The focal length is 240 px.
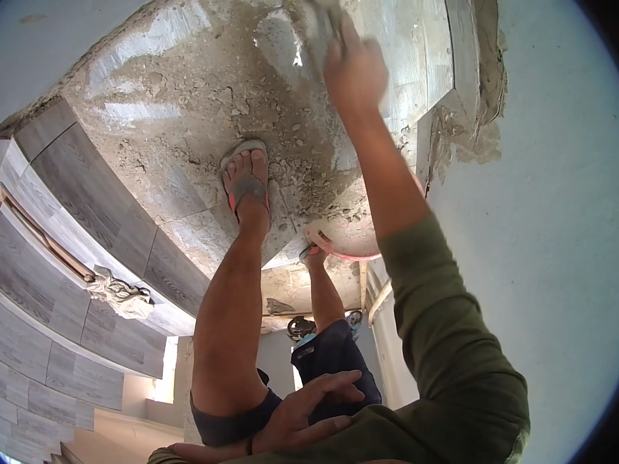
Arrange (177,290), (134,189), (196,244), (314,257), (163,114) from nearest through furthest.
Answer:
(163,114) < (134,189) < (177,290) < (196,244) < (314,257)

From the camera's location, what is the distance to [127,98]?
0.327m

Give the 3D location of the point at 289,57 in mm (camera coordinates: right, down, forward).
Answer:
(-29, -322, 353)

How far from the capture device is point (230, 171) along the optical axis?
19.13 inches

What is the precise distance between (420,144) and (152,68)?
31.78 inches

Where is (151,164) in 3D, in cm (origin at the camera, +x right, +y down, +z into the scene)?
(-37.6, -16.2, 46.2)

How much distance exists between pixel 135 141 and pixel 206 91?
0.219 metres

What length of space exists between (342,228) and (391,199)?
70.3 cm

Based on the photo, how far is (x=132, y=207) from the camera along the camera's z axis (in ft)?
1.664

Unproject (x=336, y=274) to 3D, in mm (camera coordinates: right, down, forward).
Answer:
(451, 708, 3956)

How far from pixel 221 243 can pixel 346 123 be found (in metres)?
0.559

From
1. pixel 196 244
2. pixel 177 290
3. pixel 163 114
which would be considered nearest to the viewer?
pixel 163 114

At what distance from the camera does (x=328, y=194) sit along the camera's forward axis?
61.4 cm

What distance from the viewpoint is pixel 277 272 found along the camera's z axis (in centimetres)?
368.6

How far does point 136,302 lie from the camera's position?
0.485 metres

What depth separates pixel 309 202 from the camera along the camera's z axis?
0.633 metres

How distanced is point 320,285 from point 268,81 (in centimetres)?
75.0

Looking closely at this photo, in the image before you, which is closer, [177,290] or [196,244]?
[177,290]

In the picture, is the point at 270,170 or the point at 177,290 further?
the point at 177,290

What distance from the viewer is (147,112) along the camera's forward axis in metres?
0.368

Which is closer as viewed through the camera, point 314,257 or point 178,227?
point 178,227

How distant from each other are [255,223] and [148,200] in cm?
32.7

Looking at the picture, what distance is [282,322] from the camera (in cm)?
513.1
